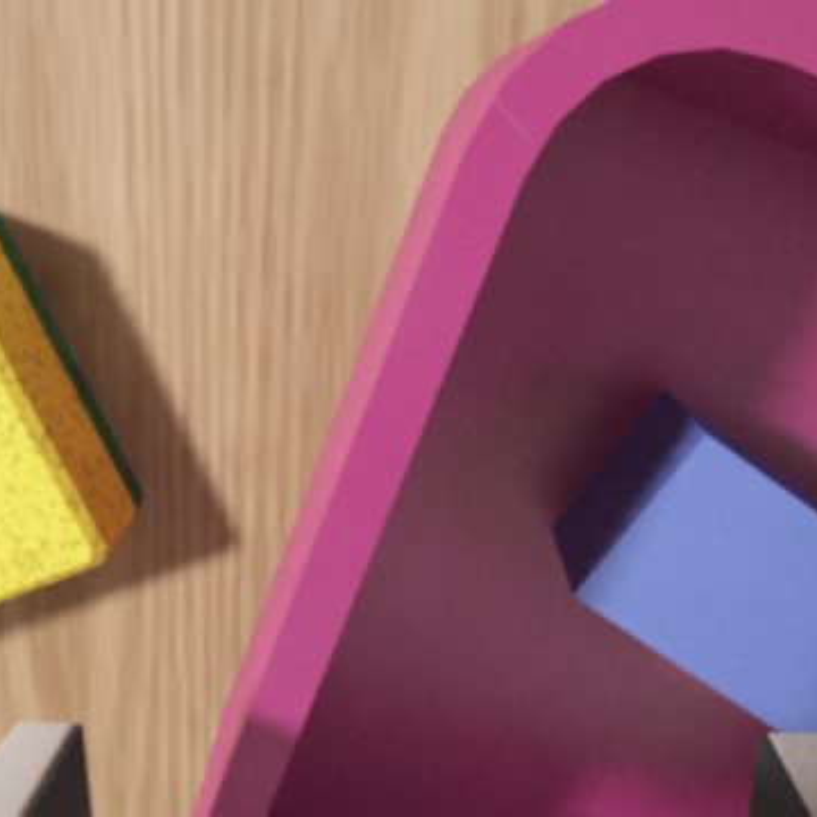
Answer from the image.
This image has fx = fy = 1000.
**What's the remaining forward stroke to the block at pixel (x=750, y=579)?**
Roughly 6.6 centimetres

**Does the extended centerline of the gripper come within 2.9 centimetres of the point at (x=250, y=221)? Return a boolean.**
False

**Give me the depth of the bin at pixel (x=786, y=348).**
Roughly 20.1 centimetres

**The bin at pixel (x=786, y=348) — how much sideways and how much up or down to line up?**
7.3 centimetres to the right / 2.9 centimetres up

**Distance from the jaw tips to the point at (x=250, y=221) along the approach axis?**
Roughly 9.7 centimetres

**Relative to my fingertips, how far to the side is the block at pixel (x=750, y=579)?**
6.0 centimetres to the right

